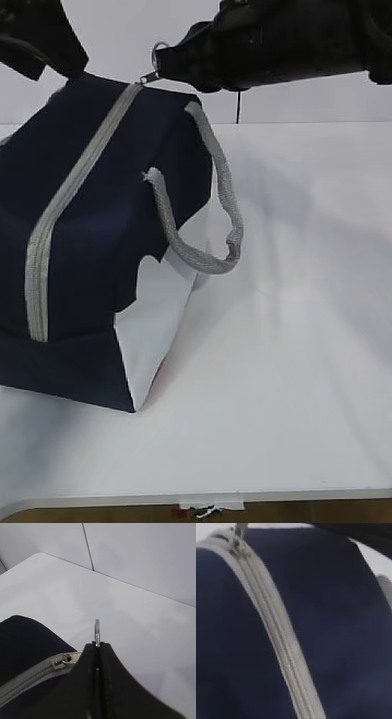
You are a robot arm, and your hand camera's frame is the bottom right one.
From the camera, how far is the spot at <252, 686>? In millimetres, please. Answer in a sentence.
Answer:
The distance between the lens and the spot at <252, 686> is 141 millimetres.
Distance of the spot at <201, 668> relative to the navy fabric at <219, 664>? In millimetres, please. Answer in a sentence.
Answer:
The spot at <201, 668> lies at a distance from the navy fabric at <219, 664> of about 7 millimetres.
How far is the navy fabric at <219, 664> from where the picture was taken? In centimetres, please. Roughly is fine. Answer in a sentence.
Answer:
The navy fabric at <219, 664> appears at a camera distance of 14 centimetres.
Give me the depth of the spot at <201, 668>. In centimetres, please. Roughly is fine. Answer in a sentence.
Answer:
Relative to the camera, the spot at <201, 668> sits at a depth of 14 centimetres.
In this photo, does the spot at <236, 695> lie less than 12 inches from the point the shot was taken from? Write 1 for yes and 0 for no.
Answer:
1
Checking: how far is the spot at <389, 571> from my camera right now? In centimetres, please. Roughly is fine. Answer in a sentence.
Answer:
Measured from the camera, the spot at <389, 571> is 46 centimetres away.
